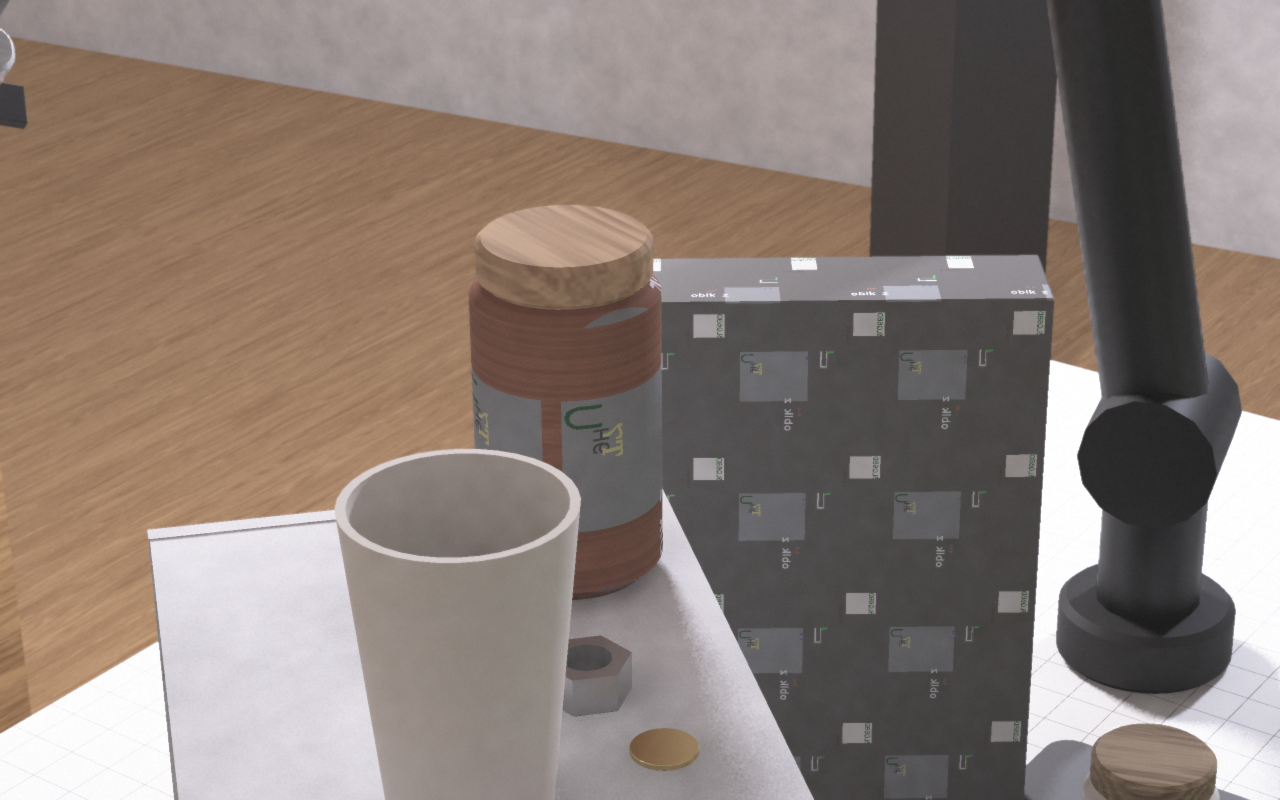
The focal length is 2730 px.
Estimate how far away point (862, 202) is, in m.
4.426
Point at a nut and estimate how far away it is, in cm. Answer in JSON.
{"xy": [596, 676], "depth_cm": 86.7}
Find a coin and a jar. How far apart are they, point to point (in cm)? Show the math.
Coin: pixel (664, 749), depth ≈ 85.0 cm
Jar: pixel (576, 373), depth ≈ 89.6 cm
Gap in the image plane ≈ 12.1 cm
Depth gap = 89.6 - 85.0 = 4.6 cm
Total distance = √(gap in the image plane² + depth gap²) = √(12.1² + 4.6²) = 12.9 cm
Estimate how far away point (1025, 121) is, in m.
3.490
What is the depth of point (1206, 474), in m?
1.411
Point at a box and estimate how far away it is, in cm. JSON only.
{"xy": [869, 502], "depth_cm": 126.5}
